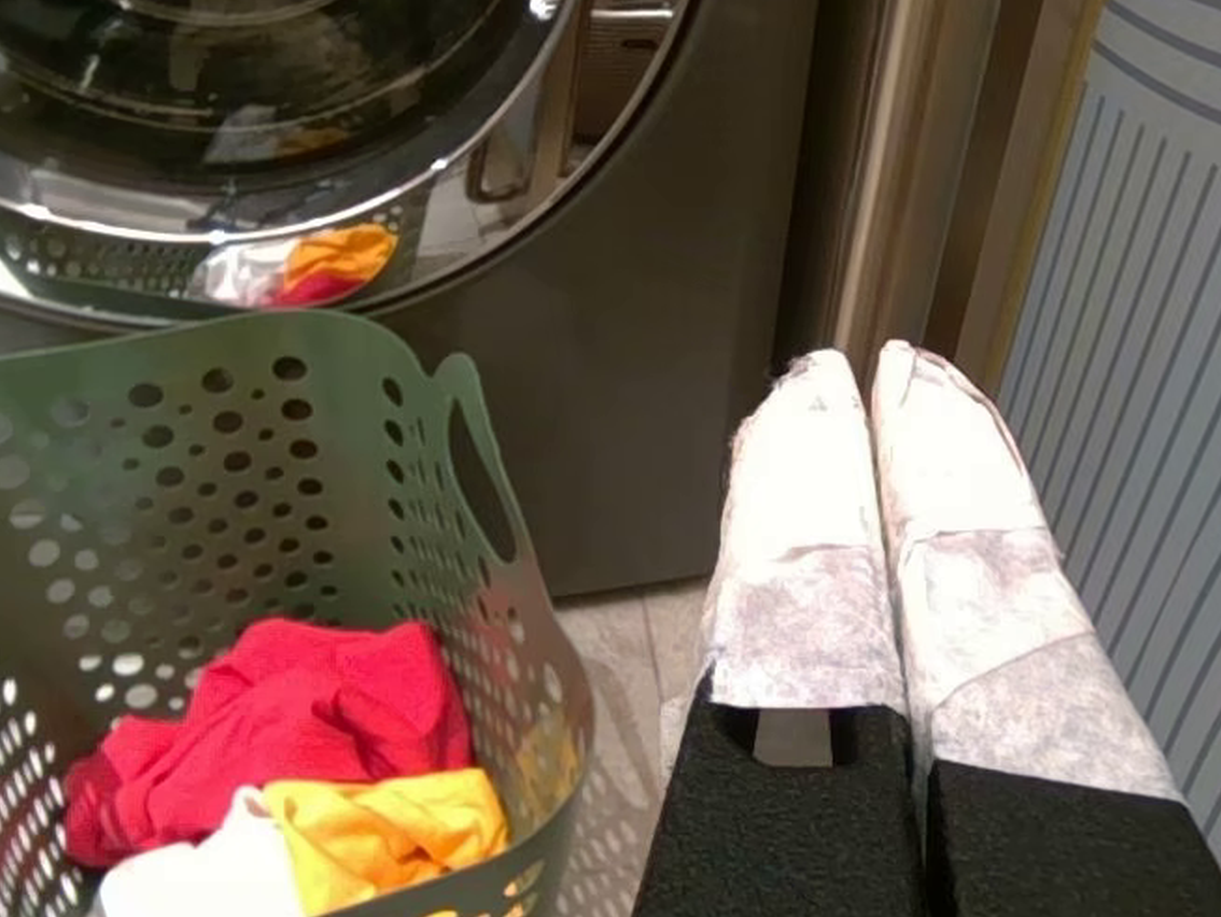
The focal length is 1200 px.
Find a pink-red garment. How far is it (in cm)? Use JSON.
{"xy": [325, 705], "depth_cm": 66.6}
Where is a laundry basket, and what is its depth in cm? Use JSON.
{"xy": [142, 490], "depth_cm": 71.3}
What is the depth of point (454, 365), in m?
0.605
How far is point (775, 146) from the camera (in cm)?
73.6
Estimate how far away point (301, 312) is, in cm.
69.2
